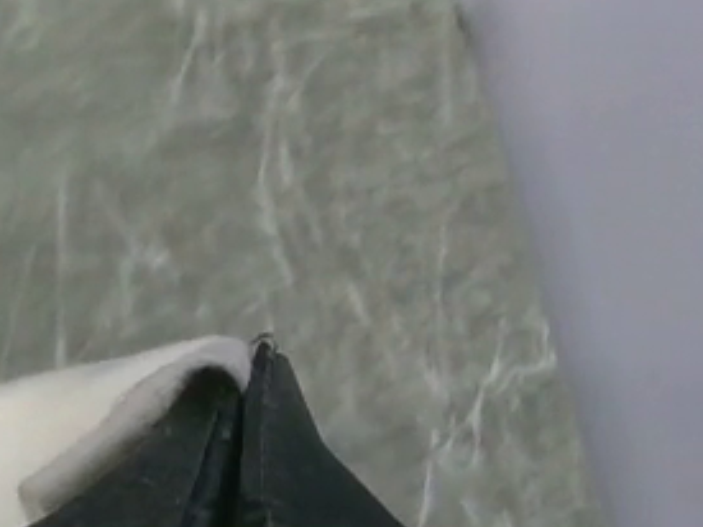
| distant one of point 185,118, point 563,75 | Point 563,75 |
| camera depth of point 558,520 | 49.6 centimeters |
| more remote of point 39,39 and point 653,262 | Point 653,262 |
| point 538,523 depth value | 48.9 centimeters |
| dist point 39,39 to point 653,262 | 31.0 centimeters |
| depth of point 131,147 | 43.6 centimeters |
